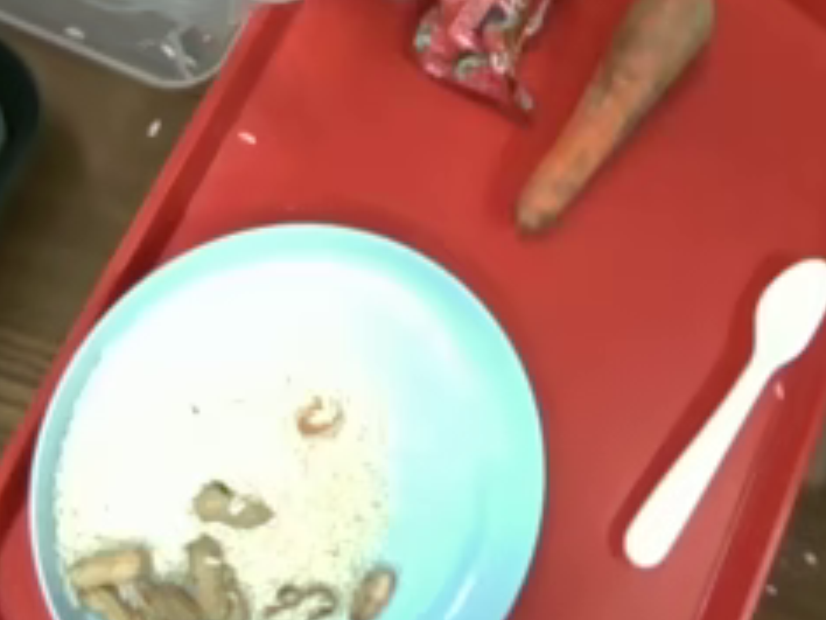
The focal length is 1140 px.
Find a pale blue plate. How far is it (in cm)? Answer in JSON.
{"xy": [425, 341], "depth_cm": 43.4}
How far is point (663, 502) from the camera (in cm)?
47.5
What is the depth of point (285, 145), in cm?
42.8
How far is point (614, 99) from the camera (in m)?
0.463
